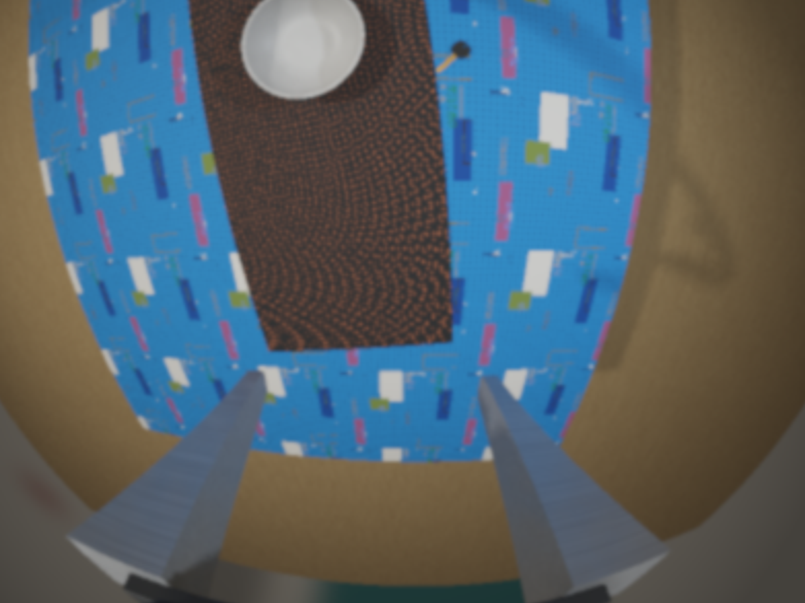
<question>Operator question: how far should I jog the arm left/right and up/down to center on the key at pixel 456,52?
[A] right 9.4 cm / down 21.2 cm
[B] left 9.4 cm / up 21.2 cm
[C] right 9.4 cm / up 21.2 cm
[D] left 9.4 cm / down 21.2 cm</question>
<answer>[C]</answer>
<question>Operator question: how far should I jog the arm left/right and up/down to center on the bowl at pixel 303,40?
[A] left 8.7 cm / up 23.0 cm
[B] right 8.7 cm / down 23.0 cm
[C] right 8.7 cm / up 23.0 cm
[D] left 8.7 cm / down 23.0 cm</question>
<answer>[A]</answer>
<question>Operator question: how far should I jog the arm left/right and up/down to center on the spot at 400,87?
[A] right 2.9 cm / up 16.5 cm
[B] left 2.9 cm / up 16.5 cm
[C] left 2.9 cm / down 16.5 cm
[D] right 2.9 cm / down 16.5 cm</question>
<answer>[A]</answer>
<question>Operator question: how far should I jog the arm left/right and up/down to center on the spot at 338,153?
[A] right 4.7 cm / up 8.3 cm
[B] left 4.7 cm / up 8.3 cm
[C] right 4.7 cm / down 8.3 cm
[D] left 4.7 cm / down 8.3 cm</question>
<answer>[B]</answer>
<question>How far in front of the end effector tip, along its axis, is the key at pixel 456,52?
[A] 149.0 cm
[B] 31.2 cm
[C] 68.1 cm</question>
<answer>[B]</answer>
<question>sideways move needed to align with the spot at 458,274?
[A] left 11.5 cm
[B] right 11.5 cm</question>
<answer>[B]</answer>
